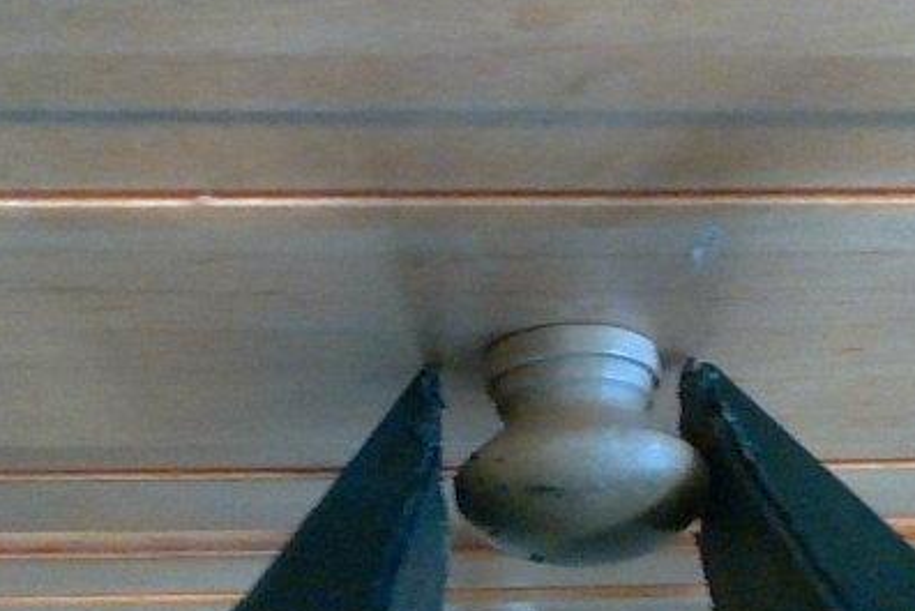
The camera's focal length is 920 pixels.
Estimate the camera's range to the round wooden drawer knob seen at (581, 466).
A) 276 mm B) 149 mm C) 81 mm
C

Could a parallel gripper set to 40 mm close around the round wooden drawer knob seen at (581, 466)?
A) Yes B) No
A

